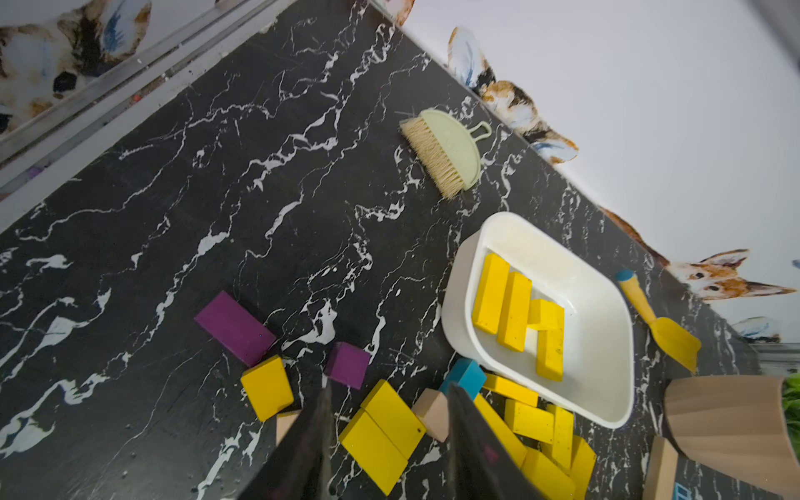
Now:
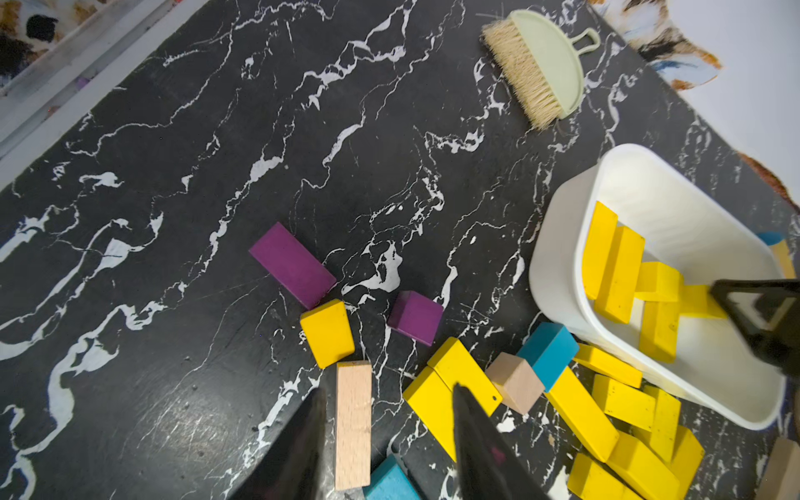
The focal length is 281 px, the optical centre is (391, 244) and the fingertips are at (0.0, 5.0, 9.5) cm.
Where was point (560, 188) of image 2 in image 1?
[461, 246]
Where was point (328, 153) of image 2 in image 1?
[270, 227]
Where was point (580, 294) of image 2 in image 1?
[471, 335]
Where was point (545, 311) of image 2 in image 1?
[456, 349]
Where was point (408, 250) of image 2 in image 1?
[342, 305]
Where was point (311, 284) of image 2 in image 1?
[253, 344]
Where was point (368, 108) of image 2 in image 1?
[306, 187]
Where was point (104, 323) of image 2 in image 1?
[41, 400]
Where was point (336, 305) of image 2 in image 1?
[275, 360]
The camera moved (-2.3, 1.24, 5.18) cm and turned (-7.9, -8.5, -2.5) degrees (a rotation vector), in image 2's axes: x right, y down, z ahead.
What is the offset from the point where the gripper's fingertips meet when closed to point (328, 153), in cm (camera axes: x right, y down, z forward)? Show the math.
In image 1: (270, 227)
Lens distortion: small, but non-square pixels can throw off triangulation
Estimated depth ≈ 23.5 cm
Right of the camera ≈ -5.3 cm
Down from the camera ≈ -7.1 cm
From the fingertips = (right, down, depth) − fingertips = (-5.3, -7.1, 23.5) − (0.0, 5.0, 9.5) = (-5.3, -12.1, 14.0) cm
Would the fingertips close on that exact spot? no
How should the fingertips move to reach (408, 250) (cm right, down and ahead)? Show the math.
In image 1: (342, 305)
Lens distortion: small
Without the rotation = (342, 305) rotated by (7.9, 8.5, 2.5) degrees = (383, 263)
Parallax in x = 383 − 408 = -25 px
Pixels from centre = 383 − 391 = -8 px
Depth = (focal length × move right − pixels from centre × move ahead) / parallax = (281 × (-2.3) − (-8) × 5.18) / (-25) = (-646.3 − (-41.44)) / (-25) = -604.86 / (-25) = 24.2 cm
Right of the camera = (x − centre x) × depth / focal length = (408 − 391) × 24.2 / 281 = 1.5 cm
Down from the camera = (y − centre y) × depth / focal length = (250 − 244) × 24.2 / 281 = 0.5 cm
From the fingertips = (right, down, depth) − fingertips = (1.5, 0.5, 24.2) − (0.0, 5.0, 9.5) = (1.5, -4.5, 14.7) cm
Would the fingertips close on that exact spot? no
